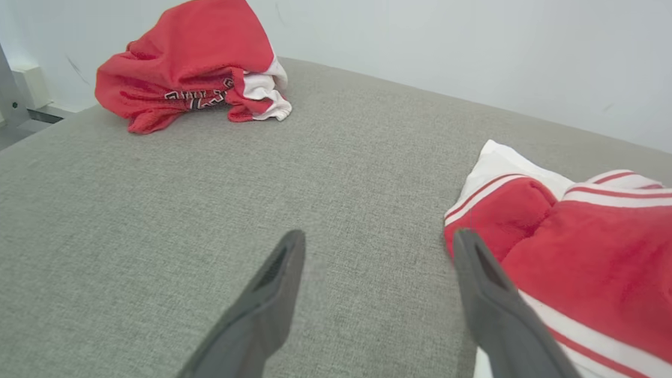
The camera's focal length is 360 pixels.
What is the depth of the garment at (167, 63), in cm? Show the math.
Real span ≈ 14.5 cm
Edge pixels: (97, 71), (273, 53)
Span in pixels = sqrt((273 - 97)^2 + (71 - 53)^2) = 177 px
Depth = focal length * real span / span in pixels = 360 * 14.5 / 177 = 29.5 cm
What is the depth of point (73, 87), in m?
0.757
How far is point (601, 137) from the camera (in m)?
0.417
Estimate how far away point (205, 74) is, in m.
0.291
